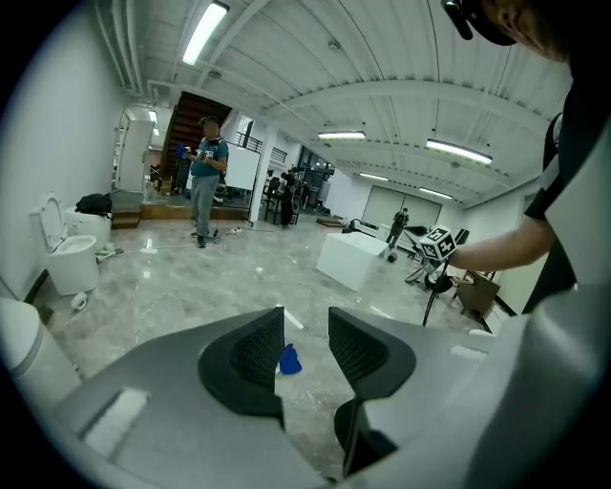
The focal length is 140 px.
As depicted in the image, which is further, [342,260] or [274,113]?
[274,113]

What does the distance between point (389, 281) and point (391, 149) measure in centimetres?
295.9

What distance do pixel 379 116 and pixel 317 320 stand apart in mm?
3339

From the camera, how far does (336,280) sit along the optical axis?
1932mm

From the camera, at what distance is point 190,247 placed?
1.609 metres

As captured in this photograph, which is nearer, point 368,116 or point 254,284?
point 254,284

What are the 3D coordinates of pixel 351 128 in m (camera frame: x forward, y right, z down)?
(2.733, 1.013, -2.549)

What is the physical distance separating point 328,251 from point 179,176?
4715 millimetres

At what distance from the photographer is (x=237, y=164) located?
8.530 ft

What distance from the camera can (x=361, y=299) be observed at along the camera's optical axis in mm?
1633

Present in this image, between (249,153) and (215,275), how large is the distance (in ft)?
8.544

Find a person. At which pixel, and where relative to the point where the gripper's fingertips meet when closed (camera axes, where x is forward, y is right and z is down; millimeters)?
(203, 176), offset (1430, -1353, -877)

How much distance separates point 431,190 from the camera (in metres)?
3.865

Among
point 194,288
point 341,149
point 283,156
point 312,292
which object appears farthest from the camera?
point 283,156

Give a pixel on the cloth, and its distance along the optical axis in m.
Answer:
[288,360], 0.744 m

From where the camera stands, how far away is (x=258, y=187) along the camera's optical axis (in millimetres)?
3366

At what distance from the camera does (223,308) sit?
100.7 centimetres

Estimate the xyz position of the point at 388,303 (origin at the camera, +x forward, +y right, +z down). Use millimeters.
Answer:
(1662, 1063, 842)

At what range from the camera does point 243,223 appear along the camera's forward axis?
326.7cm
